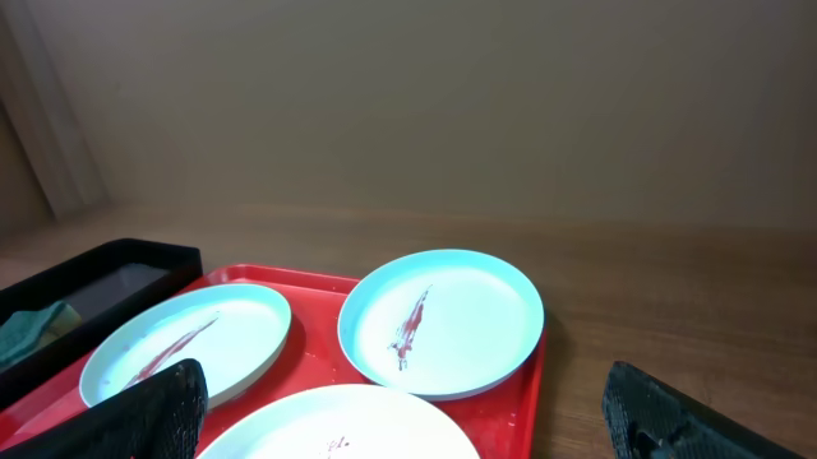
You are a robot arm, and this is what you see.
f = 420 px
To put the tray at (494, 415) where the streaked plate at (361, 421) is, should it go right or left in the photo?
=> left
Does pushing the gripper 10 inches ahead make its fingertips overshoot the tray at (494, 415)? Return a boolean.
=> true
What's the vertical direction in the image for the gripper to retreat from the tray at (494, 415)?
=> up
